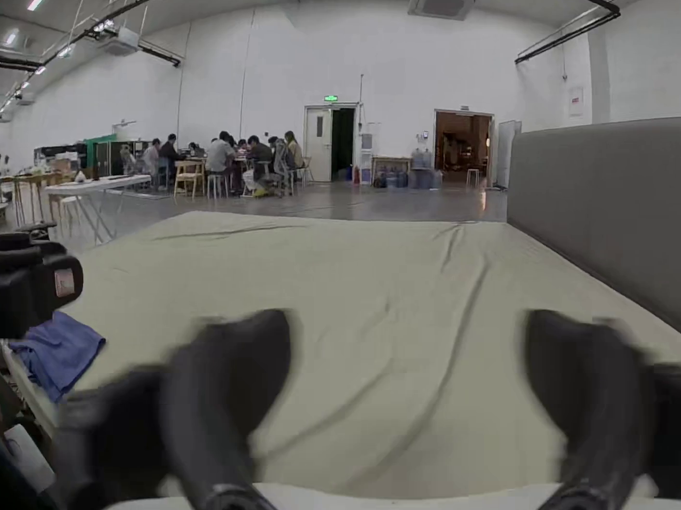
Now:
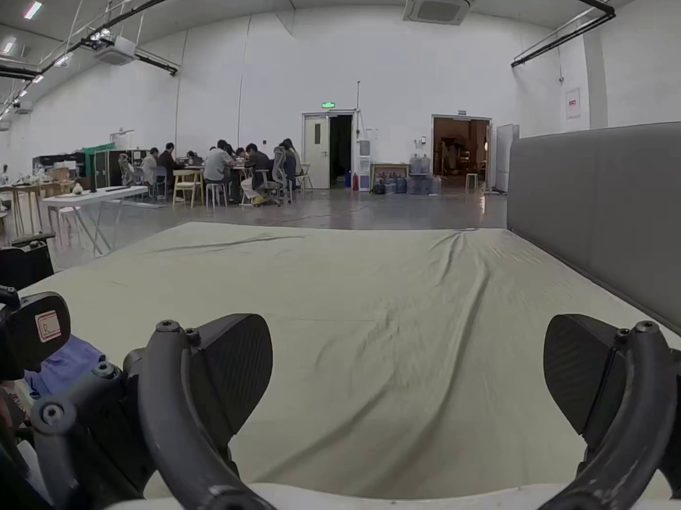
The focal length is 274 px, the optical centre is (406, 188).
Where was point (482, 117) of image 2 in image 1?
[485, 113]
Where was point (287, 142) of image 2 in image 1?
[289, 134]
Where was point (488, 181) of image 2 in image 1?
[489, 177]
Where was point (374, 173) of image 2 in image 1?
[376, 167]
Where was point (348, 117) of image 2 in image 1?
[350, 111]
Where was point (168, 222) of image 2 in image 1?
[170, 212]
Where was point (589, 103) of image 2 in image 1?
[591, 101]
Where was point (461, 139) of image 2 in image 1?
[463, 134]
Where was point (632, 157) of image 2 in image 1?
[631, 152]
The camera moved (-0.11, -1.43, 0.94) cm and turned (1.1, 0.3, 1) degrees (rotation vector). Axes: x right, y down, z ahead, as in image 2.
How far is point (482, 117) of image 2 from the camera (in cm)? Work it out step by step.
In image 1: (485, 113)
Lens distortion: small
With the camera's turn undone = (485, 113) rotated by (-1.1, -0.3, -1) degrees = (482, 117)
Disparity in x = 482 - 482 = 0 px, too small to triangulate
Estimated depth ≈ 732.4 cm
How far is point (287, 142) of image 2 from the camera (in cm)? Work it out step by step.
In image 1: (289, 134)
Lens distortion: too large to triangulate
Estimated depth ≈ 558.0 cm
